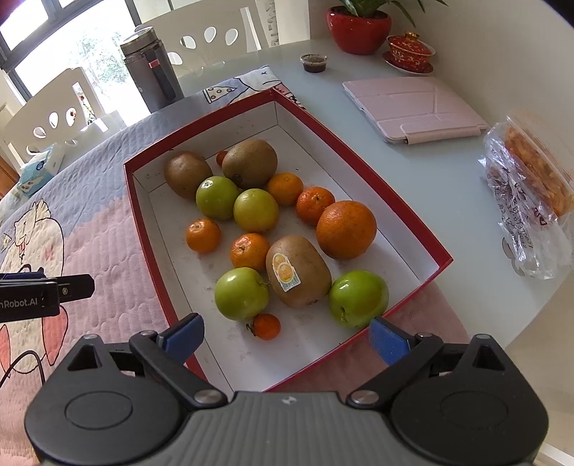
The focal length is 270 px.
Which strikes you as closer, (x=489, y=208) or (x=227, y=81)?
(x=489, y=208)

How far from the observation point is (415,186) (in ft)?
1.064

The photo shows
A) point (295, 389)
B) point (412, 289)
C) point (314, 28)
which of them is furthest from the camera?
point (314, 28)

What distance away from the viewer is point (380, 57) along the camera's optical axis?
49.0cm

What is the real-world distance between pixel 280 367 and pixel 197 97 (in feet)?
1.475

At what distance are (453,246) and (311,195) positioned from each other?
0.188m

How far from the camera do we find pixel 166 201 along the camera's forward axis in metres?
0.320

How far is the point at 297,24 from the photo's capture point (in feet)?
1.839

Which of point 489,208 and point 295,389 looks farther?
point 489,208

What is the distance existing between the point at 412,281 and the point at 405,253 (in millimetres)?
30

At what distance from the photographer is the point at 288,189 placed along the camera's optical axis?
275mm

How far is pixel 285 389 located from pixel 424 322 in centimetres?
14.3

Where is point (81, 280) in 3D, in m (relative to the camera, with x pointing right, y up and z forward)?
(-0.152, -0.020, 0.153)

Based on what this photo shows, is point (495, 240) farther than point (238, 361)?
Yes

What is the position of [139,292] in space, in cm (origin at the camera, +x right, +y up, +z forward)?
(-16.9, -4.5, 27.2)

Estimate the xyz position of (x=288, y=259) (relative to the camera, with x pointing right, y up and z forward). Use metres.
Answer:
(0.001, -0.005, 0.219)

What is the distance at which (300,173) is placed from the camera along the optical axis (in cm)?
31.8

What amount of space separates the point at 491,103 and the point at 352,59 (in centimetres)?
32.9

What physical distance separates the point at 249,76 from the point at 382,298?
0.432 m

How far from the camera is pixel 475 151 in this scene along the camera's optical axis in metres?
0.349

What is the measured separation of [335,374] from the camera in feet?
0.711

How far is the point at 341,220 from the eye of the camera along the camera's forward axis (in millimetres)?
224

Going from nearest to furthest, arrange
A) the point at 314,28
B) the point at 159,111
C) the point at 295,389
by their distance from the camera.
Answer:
the point at 295,389 → the point at 159,111 → the point at 314,28
